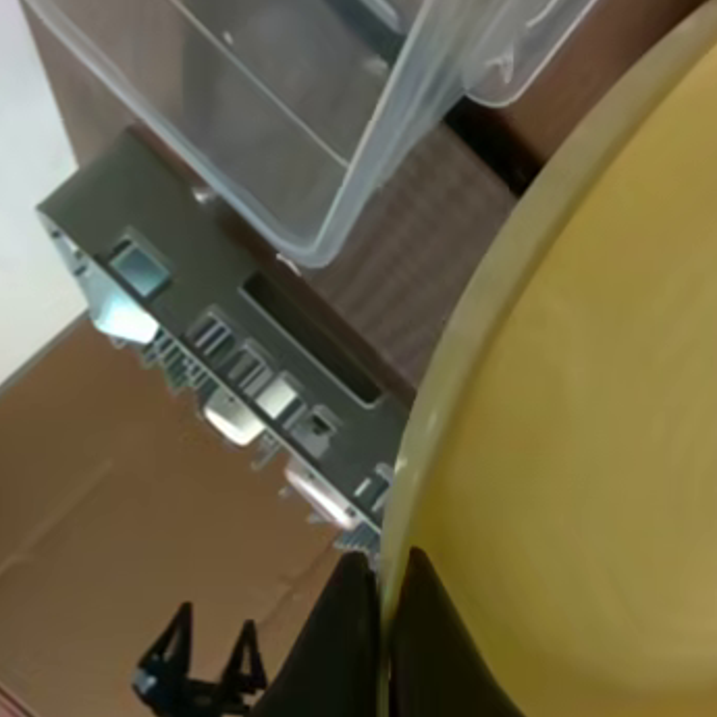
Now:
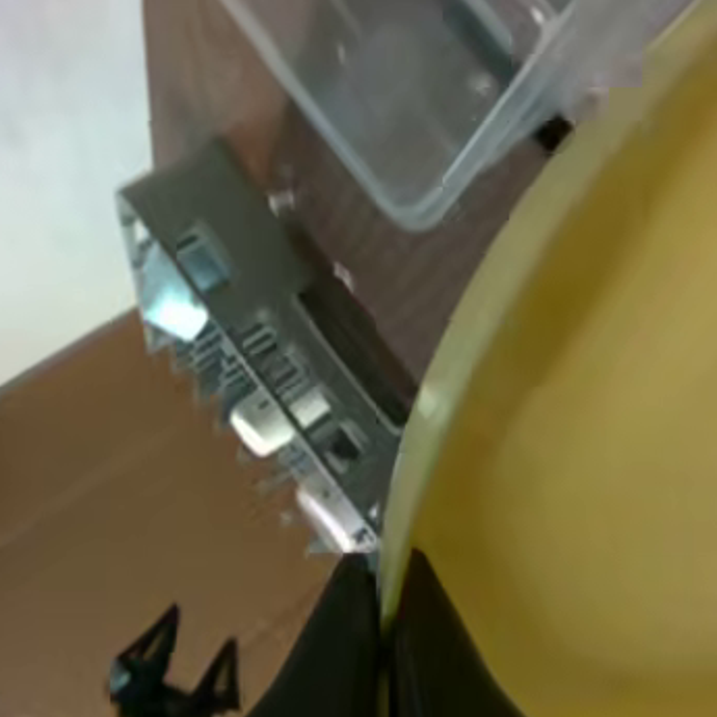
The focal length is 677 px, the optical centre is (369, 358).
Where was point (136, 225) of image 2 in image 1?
[64, 238]
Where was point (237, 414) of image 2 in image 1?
[210, 409]
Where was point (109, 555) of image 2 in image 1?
[119, 553]
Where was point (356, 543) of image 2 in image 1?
[350, 517]
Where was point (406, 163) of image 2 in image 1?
[294, 191]
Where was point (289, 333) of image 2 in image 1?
[243, 327]
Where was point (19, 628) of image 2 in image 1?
[46, 637]
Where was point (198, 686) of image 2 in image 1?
[223, 675]
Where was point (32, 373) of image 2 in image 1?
[4, 388]
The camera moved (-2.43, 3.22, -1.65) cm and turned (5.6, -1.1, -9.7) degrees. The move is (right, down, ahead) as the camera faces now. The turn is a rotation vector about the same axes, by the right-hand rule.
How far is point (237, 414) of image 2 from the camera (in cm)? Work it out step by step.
Match in image 1: (210, 409)
Lens distortion: small
With the camera's turn undone = (210, 409) rotated by (-5.6, 1.1, 9.7) degrees = (210, 449)
Disparity in y = 449 - 414 = 35 px
Pixels from centre = 449 - 358 = 91 px
Depth = (focal length · move down - pixels from centre · move ahead) / disparity = (677 · 3.22 - 91 · (-1.65)) / 35 = (2179.94 - (-150.15)) / 35 = 2330.09 / 35 = 66.6 cm
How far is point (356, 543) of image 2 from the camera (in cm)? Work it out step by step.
Match in image 1: (350, 517)
Lens distortion: small
With the camera's turn undone = (350, 517) rotated by (-5.6, 1.1, 9.7) degrees = (330, 584)
Disparity in y = 584 - 543 = 41 px
Pixels from centre = 584 - 358 = 226 px
Depth = (focal length · move down - pixels from centre · move ahead) / disparity = (677 · 3.22 - 226 · (-1.65)) / 41 = (2179.94 - (-372.9)) / 41 = 2552.84 / 41 = 62.3 cm
